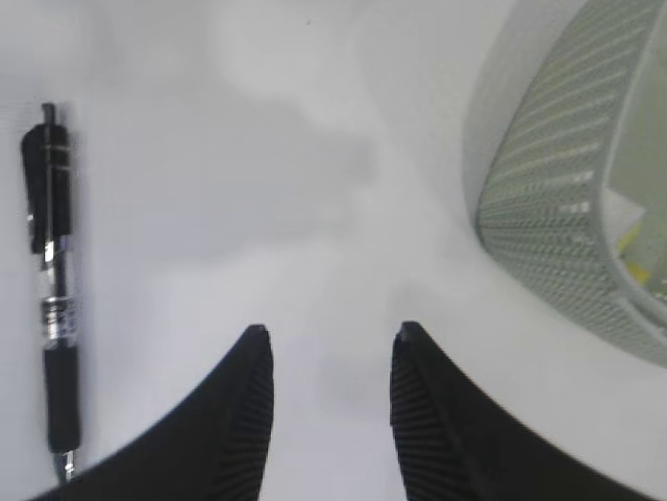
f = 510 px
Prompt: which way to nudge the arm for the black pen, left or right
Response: For the black pen, it's left.

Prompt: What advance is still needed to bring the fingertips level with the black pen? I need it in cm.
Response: I'd say 9.1 cm.

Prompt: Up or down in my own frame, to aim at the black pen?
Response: Shift up.

